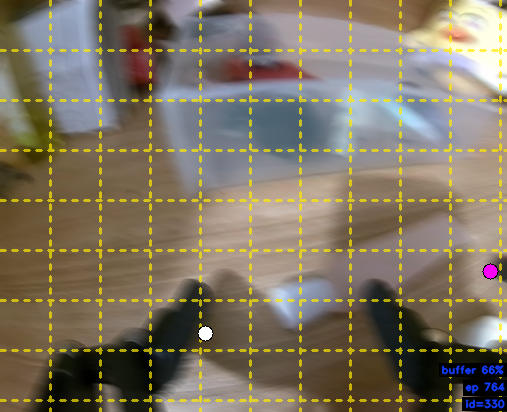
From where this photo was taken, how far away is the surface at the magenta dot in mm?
Approximately 125 mm.
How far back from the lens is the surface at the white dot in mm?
Approximately 116 mm.
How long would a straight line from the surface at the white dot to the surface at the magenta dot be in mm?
Approximately 198 mm.
